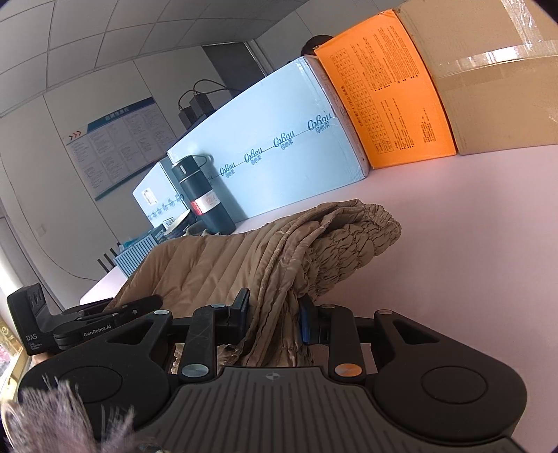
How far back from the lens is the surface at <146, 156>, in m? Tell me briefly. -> The camera sees the surface at <146, 156> at a depth of 2.465 metres.
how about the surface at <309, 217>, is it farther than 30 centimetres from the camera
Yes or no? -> no
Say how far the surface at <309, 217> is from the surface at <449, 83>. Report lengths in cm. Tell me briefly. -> Going straight from the surface at <309, 217> to the surface at <449, 83> covers 36.9 centimetres.
